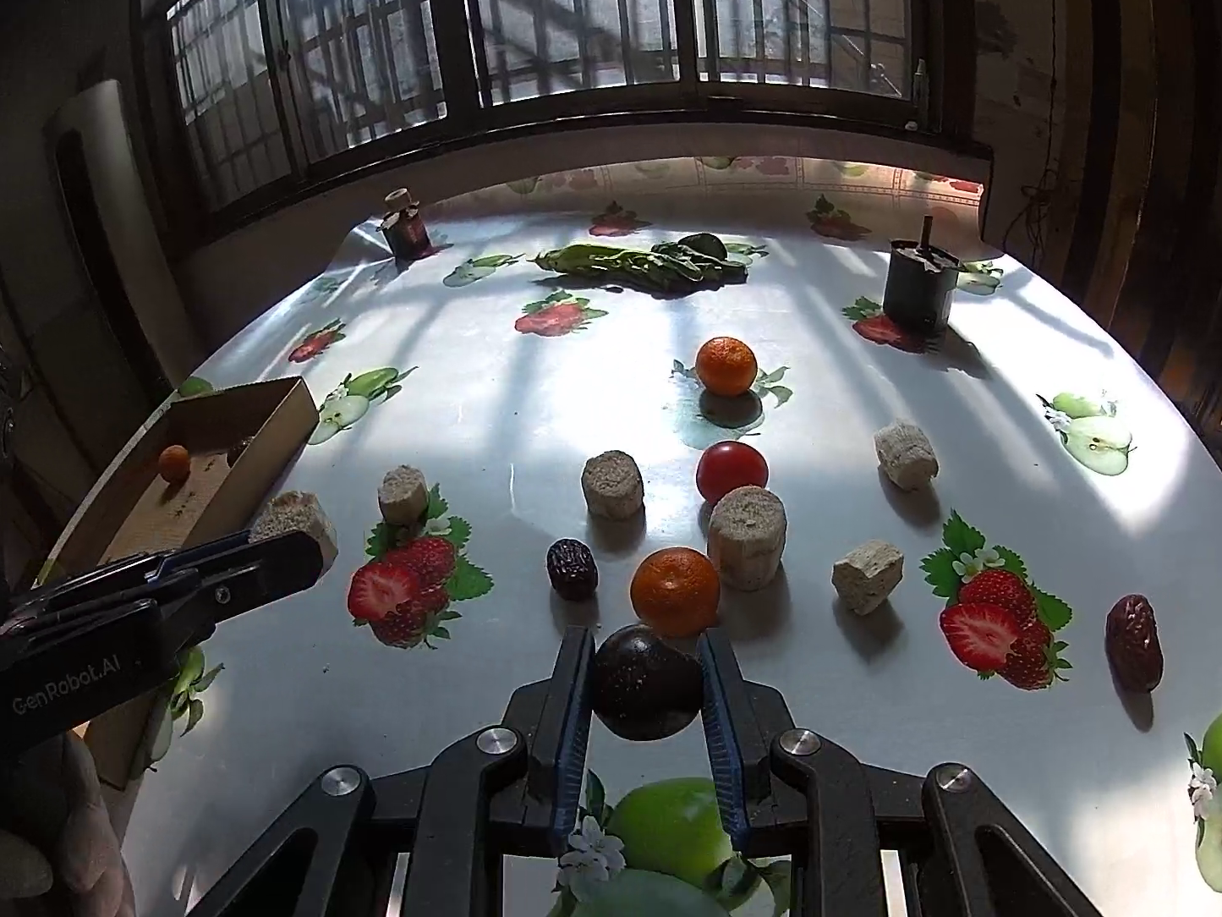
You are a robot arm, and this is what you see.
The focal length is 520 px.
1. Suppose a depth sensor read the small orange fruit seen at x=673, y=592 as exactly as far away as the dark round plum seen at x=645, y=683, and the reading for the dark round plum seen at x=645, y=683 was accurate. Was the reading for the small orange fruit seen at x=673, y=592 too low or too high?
too low
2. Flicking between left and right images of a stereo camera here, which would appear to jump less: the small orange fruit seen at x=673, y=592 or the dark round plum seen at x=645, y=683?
the small orange fruit
